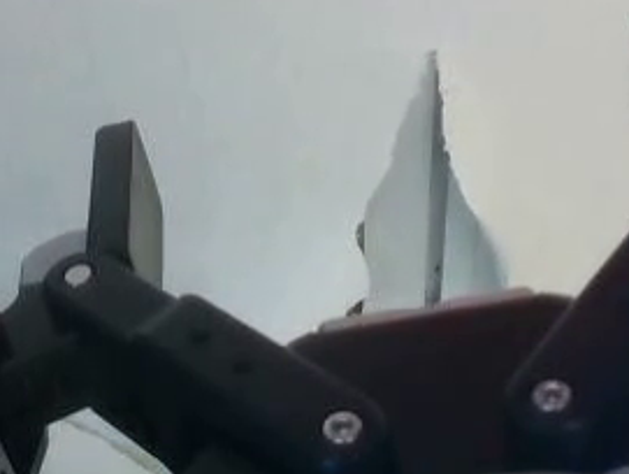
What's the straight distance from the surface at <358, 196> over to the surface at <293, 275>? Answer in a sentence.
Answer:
Going straight from the surface at <358, 196> to the surface at <293, 275> covers 2.3 in.
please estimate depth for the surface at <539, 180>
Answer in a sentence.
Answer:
The distance from the camera to the surface at <539, 180> is 26.8 in.
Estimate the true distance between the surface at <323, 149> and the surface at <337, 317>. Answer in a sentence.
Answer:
The distance from the surface at <323, 149> to the surface at <337, 317> is 4.1 in.
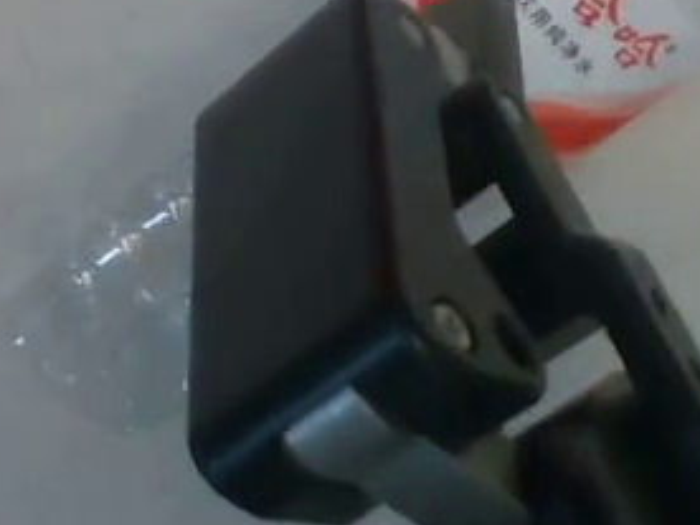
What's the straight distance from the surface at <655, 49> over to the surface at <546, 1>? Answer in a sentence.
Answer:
Going straight from the surface at <655, 49> to the surface at <546, 1> covers 0.9 in.
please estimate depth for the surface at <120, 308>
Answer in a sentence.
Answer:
The distance from the camera to the surface at <120, 308> is 12.6 in.
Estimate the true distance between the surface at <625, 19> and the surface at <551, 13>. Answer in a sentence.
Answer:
The distance from the surface at <625, 19> to the surface at <551, 13> is 0.5 in.
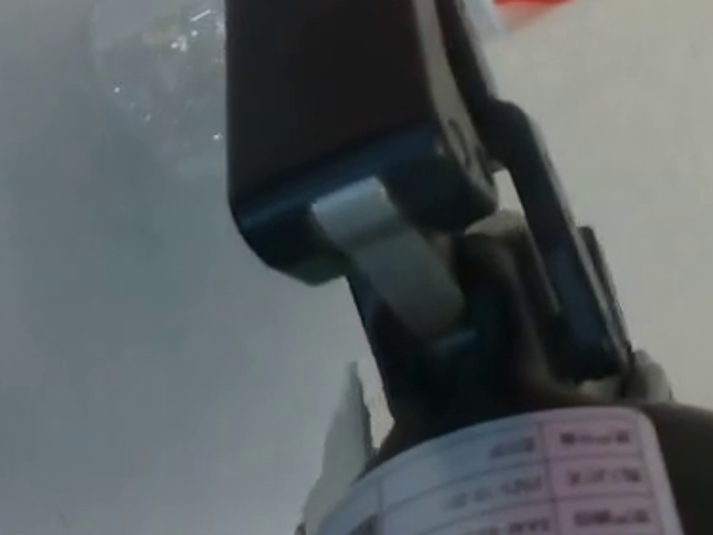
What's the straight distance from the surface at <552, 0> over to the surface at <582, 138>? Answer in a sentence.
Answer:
Going straight from the surface at <552, 0> to the surface at <582, 138> covers 4.2 in.
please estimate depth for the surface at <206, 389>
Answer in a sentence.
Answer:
The distance from the camera to the surface at <206, 389> is 18.8 in.
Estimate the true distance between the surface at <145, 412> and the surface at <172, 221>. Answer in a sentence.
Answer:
The distance from the surface at <145, 412> to the surface at <172, 221> is 3.9 in.
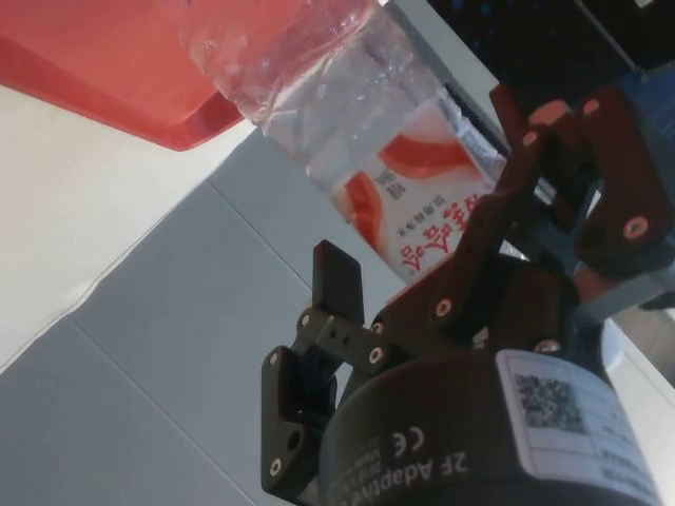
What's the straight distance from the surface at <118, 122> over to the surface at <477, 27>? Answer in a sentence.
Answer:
Going straight from the surface at <118, 122> to the surface at <477, 27> covers 90.6 in.
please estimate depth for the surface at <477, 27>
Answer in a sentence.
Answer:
The distance from the camera to the surface at <477, 27> is 93.7 in.
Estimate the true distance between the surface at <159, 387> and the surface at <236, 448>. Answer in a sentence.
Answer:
The distance from the surface at <159, 387> to the surface at <236, 448> is 8.2 in.
